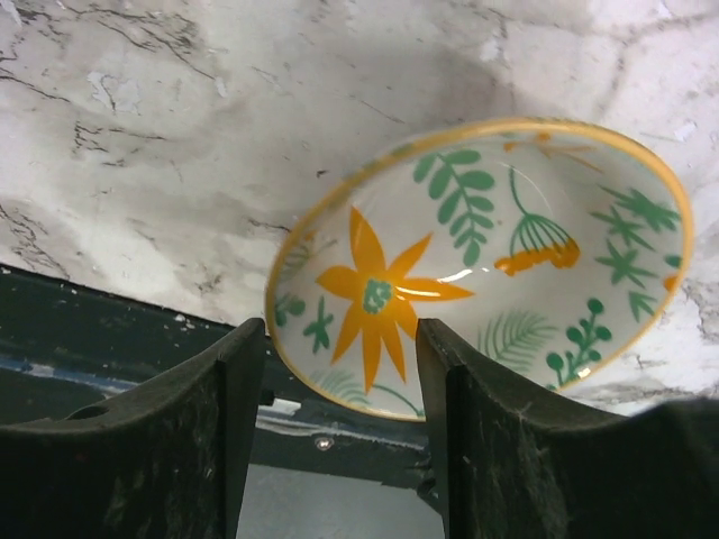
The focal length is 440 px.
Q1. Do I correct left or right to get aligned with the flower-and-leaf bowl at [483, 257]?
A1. Right.

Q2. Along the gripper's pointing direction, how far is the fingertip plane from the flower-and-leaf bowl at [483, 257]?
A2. Approx. 3.5cm.

